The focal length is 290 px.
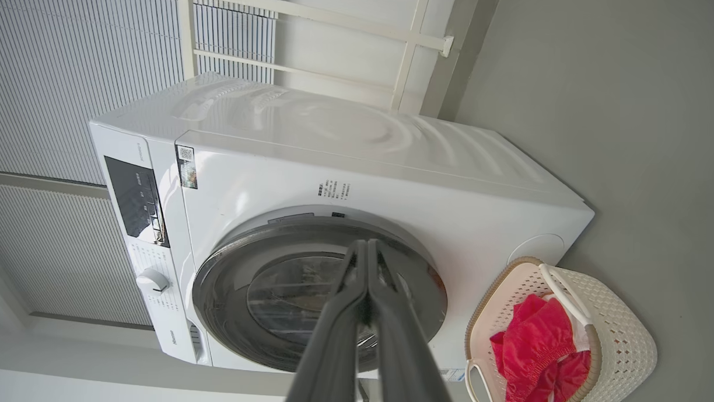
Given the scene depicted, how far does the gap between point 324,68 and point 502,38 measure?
0.675 meters

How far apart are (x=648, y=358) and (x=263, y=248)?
565 mm

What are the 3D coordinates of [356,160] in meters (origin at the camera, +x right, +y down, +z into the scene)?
(-0.002, -0.063, 0.467)

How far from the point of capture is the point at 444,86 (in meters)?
1.139

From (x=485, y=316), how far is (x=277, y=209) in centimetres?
47.1

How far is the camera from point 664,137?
16.60 inches

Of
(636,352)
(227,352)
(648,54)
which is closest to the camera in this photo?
(636,352)

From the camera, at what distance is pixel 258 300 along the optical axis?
53.9cm

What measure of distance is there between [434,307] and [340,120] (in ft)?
1.366

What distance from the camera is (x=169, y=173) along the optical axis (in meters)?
0.416

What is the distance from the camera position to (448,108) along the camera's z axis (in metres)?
1.154

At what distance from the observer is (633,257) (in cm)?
43.5

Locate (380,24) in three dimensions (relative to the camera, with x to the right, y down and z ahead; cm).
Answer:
(8.8, -67.6, 115.8)

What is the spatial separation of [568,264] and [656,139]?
25.2 centimetres

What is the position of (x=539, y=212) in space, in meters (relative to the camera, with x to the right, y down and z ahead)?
(0.315, 0.021, 0.492)

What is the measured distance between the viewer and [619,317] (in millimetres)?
376

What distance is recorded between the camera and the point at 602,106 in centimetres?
53.6

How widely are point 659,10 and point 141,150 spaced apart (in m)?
0.822

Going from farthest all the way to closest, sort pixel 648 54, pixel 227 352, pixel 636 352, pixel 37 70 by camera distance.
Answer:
pixel 37 70, pixel 227 352, pixel 648 54, pixel 636 352

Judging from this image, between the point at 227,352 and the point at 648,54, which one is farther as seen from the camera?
the point at 227,352

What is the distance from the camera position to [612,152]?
19.82 inches

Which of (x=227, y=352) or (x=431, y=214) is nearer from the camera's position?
(x=431, y=214)

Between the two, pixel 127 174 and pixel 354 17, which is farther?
pixel 354 17
